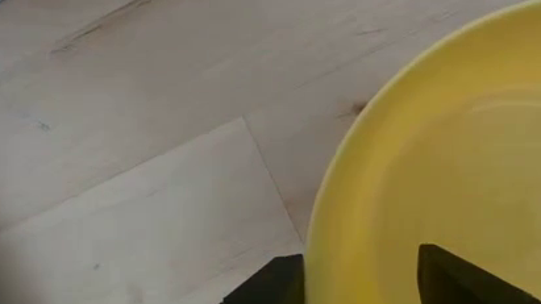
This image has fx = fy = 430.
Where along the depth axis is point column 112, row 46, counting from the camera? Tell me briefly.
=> Maybe 15.1 cm.
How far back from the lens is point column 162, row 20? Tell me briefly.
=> It's about 14.7 cm away.
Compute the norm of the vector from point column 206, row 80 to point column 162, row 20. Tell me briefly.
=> My estimate is 2.4 cm.
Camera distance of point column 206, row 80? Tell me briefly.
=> Looks like 14.6 cm.
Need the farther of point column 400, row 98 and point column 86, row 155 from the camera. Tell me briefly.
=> Point column 86, row 155 is further.
